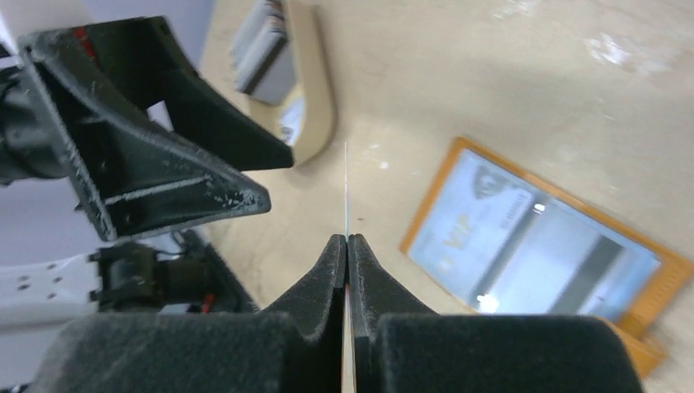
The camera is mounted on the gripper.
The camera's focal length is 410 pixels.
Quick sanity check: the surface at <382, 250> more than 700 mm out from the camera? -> no
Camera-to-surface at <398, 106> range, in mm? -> 347
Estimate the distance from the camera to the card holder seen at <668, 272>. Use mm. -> 199
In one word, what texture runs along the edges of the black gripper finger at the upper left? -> Ridged
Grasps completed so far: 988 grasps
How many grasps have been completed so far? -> 988 grasps
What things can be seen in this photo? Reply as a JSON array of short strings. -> ["black robot gripper", "white and black robot arm", "wooden-edged tray holding a pale blue and grey panel", "light wooden holder with grey items", "tabletop"]
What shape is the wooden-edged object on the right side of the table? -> It is rectangular.
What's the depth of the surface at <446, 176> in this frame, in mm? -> 298
